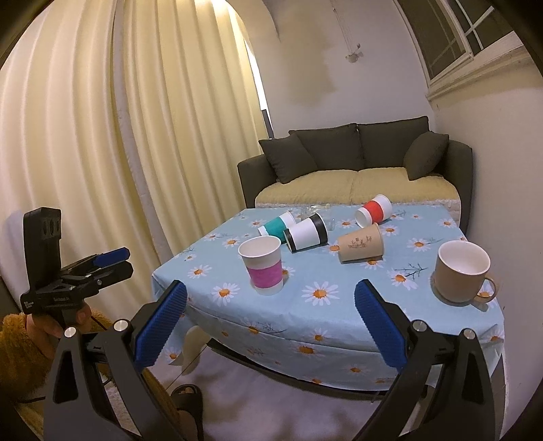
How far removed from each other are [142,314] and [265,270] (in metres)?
0.270

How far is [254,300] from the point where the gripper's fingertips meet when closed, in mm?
251

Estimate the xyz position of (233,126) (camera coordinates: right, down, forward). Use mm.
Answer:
(-268, -753, 1447)

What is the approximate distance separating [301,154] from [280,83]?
0.776 m

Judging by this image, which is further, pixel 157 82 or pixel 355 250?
pixel 157 82

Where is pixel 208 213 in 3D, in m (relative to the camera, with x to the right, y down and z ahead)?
(-0.382, -0.075, 1.284)

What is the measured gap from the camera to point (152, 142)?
91.3cm

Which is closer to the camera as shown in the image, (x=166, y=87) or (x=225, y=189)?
(x=166, y=87)

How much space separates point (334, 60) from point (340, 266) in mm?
1650

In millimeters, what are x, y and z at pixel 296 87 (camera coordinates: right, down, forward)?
(233, -1161, 1471)

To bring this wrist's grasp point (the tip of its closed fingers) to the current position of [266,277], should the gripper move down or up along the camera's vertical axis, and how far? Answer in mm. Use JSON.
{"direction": "down", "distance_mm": 51}

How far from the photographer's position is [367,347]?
23.9cm

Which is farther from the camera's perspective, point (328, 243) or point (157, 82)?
point (157, 82)

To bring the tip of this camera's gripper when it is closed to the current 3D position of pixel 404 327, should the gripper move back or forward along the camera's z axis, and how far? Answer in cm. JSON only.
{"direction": "back", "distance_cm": 6.4}

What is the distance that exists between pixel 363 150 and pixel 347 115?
13.48 inches

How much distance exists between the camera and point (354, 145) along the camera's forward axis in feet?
4.278

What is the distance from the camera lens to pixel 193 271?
0.496 meters

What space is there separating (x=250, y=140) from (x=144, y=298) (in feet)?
4.659

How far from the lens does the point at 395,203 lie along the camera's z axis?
84.3 cm

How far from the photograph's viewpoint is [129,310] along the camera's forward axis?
78.7cm

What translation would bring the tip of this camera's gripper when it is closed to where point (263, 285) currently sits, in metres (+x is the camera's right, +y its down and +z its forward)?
(-0.011, 0.070, 0.226)

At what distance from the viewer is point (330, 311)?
0.956ft

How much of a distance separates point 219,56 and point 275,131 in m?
0.854

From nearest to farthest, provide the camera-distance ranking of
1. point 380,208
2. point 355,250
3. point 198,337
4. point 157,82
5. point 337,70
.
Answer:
point 355,250, point 380,208, point 198,337, point 157,82, point 337,70

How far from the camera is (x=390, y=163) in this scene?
46.79 inches

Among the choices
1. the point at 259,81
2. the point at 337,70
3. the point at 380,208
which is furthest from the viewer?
the point at 259,81

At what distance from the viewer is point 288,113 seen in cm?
161.9
